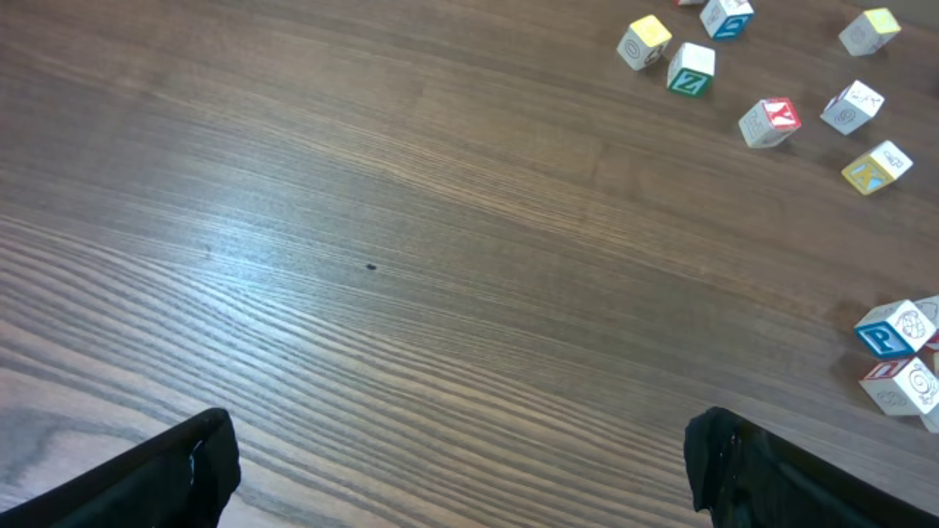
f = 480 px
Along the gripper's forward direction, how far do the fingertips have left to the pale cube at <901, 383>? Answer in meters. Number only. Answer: 0.193
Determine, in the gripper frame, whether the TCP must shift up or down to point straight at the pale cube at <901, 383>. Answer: down
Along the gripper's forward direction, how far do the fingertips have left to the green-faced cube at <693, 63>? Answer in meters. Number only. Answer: 0.384
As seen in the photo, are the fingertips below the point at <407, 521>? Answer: no
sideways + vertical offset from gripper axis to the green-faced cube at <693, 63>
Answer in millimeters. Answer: right 197, then up 48
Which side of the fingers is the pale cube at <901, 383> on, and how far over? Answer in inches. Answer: right 12.1
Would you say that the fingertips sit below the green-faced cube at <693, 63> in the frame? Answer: yes
